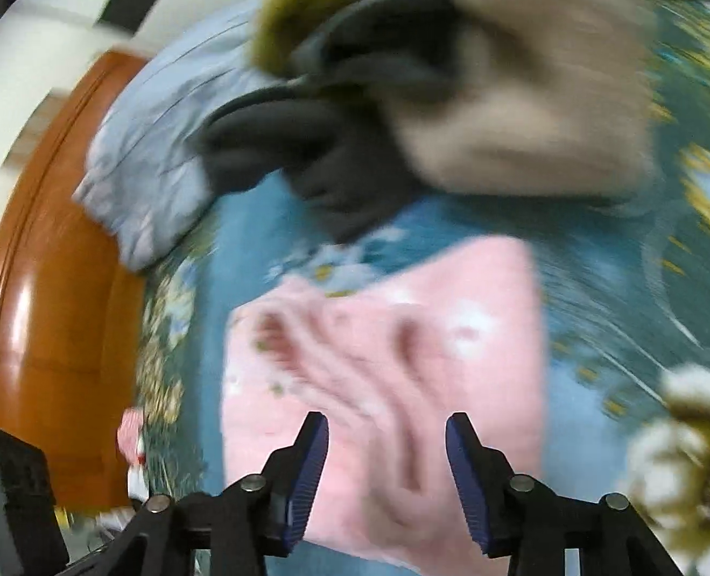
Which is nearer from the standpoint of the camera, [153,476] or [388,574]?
[388,574]

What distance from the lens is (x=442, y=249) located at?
0.27 meters

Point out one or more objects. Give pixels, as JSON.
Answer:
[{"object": "wooden headboard", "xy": [49, 299]}]

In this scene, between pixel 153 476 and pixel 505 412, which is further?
pixel 153 476

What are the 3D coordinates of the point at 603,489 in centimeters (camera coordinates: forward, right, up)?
(13.2, 15.2, -12.0)

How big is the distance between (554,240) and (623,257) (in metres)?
0.05

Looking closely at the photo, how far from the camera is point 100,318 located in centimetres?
72.1

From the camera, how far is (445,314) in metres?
0.20

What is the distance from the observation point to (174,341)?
1.881 feet

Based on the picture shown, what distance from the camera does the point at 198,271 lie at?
558 millimetres

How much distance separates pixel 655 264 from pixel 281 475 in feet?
0.79

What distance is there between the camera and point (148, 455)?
0.62 metres

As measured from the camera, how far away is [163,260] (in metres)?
0.76

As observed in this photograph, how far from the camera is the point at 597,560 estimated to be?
38mm

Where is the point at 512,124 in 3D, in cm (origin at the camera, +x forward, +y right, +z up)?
(15.5, 8.5, 9.5)

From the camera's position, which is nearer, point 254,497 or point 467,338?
point 254,497

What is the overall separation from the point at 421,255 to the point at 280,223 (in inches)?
8.20

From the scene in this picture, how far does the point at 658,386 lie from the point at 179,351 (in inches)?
25.86
